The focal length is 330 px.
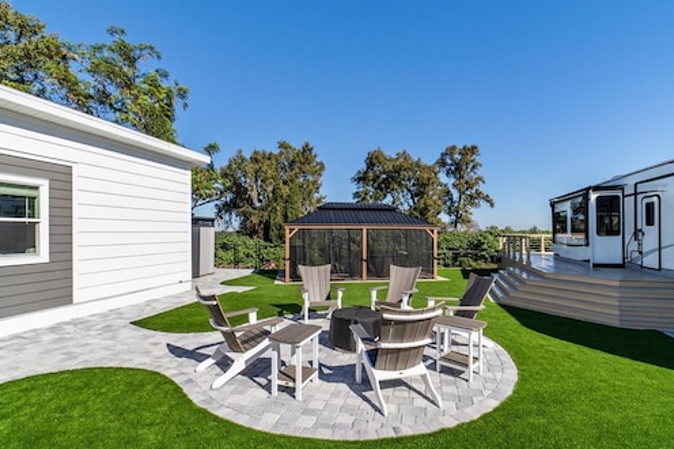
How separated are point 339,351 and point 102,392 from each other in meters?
2.72

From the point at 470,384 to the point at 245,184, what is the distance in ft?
76.7

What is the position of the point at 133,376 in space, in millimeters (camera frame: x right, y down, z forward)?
(-2382, 1798, 4042)

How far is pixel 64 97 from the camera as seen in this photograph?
58.3 ft

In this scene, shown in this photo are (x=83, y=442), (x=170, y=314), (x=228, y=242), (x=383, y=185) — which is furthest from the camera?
(x=383, y=185)

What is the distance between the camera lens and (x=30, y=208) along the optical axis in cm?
620

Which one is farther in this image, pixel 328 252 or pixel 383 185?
pixel 383 185

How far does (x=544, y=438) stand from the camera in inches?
103

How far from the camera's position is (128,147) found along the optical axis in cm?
807

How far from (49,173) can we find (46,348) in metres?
3.24

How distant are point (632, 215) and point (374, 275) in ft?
25.6

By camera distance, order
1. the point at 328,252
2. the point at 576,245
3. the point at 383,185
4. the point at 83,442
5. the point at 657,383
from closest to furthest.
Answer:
the point at 83,442, the point at 657,383, the point at 576,245, the point at 328,252, the point at 383,185

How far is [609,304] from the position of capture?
6.32 metres

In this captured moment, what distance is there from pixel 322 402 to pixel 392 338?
0.99m

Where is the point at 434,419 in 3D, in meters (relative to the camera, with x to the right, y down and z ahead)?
(0.89, 1.77, 2.92)

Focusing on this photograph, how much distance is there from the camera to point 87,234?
23.0 ft

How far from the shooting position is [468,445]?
253 cm

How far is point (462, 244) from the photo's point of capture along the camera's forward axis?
1600cm

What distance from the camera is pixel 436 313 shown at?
3.12 m

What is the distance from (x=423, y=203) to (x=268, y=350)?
22804 millimetres

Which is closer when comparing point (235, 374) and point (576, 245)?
point (235, 374)

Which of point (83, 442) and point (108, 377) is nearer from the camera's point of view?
point (83, 442)

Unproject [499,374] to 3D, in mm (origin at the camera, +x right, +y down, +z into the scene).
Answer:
(1972, 1813, 3848)
